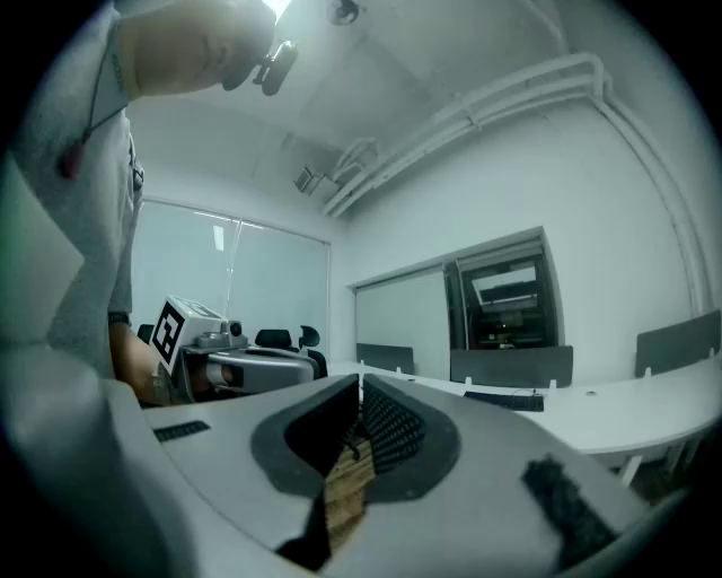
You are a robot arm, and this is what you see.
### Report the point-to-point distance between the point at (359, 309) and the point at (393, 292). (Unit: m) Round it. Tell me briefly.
Roughly 0.6 metres in a straight line.

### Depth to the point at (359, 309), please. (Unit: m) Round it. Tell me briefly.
2.3 metres, roughly.

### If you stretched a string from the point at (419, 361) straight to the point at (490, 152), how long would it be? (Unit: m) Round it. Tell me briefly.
2.1 metres or so.

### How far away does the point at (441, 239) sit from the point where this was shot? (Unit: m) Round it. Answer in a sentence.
It's 1.4 metres away.

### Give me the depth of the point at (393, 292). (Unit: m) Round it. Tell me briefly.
About 1.9 metres.

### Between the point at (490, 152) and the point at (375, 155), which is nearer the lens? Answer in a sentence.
That would be the point at (490, 152).

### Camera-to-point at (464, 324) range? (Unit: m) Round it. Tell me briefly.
Roughly 1.3 metres from the viewpoint.

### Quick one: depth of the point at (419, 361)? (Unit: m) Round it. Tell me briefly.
Roughly 1.5 metres from the viewpoint.

